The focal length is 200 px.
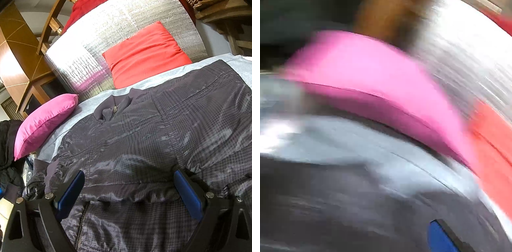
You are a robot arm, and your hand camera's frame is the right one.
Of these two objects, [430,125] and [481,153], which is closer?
[430,125]

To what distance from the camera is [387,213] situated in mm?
292

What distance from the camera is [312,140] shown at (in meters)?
0.390

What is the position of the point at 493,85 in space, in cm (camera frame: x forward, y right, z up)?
(81.1, 49.7, 20.1)

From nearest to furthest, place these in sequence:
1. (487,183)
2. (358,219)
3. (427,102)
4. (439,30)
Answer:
(358,219), (427,102), (487,183), (439,30)

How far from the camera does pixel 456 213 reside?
0.377m

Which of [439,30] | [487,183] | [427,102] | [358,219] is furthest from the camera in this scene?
[439,30]

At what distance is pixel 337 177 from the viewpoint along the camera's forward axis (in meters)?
0.317

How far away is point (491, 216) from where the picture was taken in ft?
1.511

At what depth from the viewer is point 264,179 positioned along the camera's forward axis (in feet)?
0.785

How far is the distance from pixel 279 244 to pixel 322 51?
0.321m

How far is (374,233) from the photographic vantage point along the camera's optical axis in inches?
9.78

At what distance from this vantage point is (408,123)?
0.416 meters

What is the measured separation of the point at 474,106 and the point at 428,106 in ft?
1.847

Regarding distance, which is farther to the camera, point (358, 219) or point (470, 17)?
point (470, 17)

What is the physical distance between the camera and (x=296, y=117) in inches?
16.88

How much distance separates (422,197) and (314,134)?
0.854 ft

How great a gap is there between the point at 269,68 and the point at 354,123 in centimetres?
23.5

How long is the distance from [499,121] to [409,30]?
558mm

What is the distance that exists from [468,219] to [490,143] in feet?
1.531

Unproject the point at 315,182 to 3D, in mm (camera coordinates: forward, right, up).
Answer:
(286, -107, -86)

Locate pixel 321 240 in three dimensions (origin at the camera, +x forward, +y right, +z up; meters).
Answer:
(0.206, -0.074, -0.138)

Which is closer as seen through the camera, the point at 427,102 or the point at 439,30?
the point at 427,102
